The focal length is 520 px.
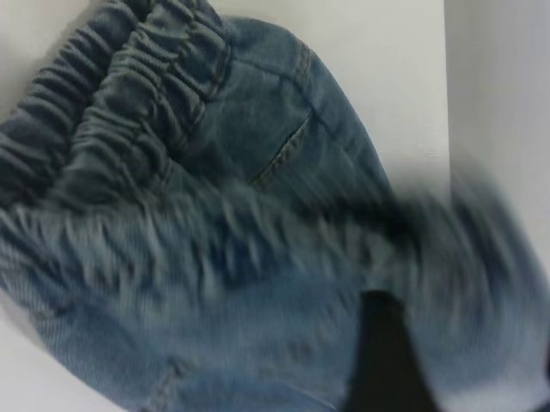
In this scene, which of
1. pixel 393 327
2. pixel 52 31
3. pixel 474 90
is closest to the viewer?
pixel 393 327

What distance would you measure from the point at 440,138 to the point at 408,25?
0.143 meters

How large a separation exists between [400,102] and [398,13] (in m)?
0.068

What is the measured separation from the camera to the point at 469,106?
1.690 ft

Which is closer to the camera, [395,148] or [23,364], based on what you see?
[23,364]

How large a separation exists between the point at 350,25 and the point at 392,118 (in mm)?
102

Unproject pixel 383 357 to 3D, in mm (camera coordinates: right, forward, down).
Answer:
(19, 95, 26)

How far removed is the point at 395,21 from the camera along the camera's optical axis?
35.0 centimetres

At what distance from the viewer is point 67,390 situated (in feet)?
0.696

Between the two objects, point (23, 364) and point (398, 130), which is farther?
point (398, 130)

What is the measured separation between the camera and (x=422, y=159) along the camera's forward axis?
1.519 ft

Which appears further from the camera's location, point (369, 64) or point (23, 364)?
point (369, 64)

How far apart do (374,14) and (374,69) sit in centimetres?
3.6

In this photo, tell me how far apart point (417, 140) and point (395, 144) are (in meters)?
0.043

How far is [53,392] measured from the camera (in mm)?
208

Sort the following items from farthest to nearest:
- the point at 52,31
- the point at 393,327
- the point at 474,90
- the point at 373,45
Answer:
the point at 474,90, the point at 373,45, the point at 52,31, the point at 393,327

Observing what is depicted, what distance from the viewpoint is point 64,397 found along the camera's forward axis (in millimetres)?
212

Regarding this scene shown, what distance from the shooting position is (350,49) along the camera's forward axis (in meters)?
0.316

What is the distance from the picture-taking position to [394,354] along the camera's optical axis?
0.097 metres

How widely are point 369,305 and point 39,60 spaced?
13.0cm

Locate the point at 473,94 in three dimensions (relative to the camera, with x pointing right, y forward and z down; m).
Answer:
(0.186, 0.513, -0.114)

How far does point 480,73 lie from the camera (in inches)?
20.05

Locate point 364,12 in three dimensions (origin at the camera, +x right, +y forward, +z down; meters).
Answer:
(0.050, 0.317, -0.120)
